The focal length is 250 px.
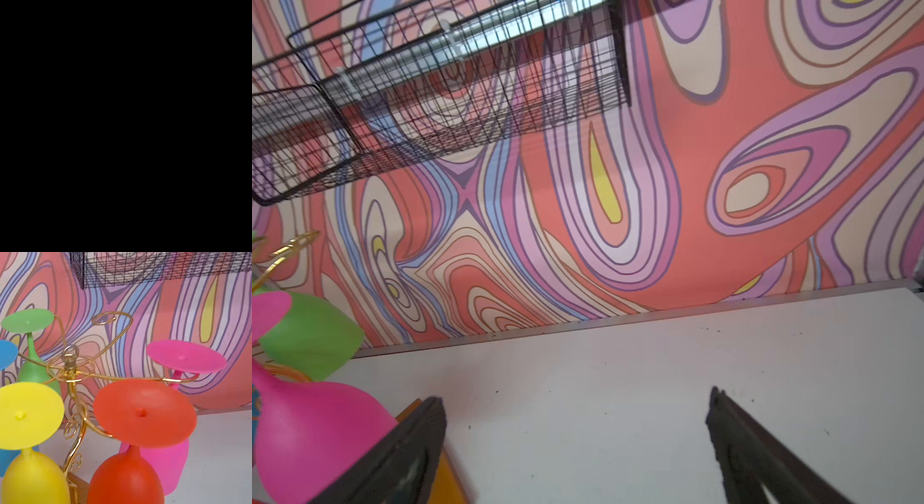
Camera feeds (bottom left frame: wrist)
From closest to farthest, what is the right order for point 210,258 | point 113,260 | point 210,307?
point 113,260
point 210,258
point 210,307

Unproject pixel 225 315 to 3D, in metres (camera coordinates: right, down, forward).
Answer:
(0.202, -0.128, 0.691)

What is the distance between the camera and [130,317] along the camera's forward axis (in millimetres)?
616

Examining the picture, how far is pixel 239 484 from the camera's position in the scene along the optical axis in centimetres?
60.0

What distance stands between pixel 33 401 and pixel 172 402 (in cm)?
11.2

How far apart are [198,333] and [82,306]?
28.2 cm

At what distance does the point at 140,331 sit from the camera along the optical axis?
0.645 metres

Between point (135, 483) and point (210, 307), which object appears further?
point (210, 307)

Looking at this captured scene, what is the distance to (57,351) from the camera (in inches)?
23.71

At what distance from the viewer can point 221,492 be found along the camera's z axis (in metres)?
0.580

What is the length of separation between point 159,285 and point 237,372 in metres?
0.315

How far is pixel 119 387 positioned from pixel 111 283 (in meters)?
0.388

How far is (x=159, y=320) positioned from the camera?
0.646 m

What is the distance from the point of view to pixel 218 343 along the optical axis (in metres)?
0.724

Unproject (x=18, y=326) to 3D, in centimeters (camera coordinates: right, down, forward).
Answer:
(-14.2, -6.7, 32.6)

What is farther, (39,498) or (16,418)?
(39,498)

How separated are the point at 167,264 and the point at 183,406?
1.438 feet

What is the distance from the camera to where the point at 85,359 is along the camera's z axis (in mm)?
636

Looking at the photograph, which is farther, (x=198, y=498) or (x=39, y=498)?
(x=198, y=498)

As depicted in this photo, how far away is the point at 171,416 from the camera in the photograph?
214mm

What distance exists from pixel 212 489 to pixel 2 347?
495 millimetres

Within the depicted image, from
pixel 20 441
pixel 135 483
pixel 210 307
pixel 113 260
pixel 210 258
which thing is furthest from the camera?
pixel 210 307

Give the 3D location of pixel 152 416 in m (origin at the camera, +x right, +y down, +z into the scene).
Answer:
(0.018, 0.028, 0.213)
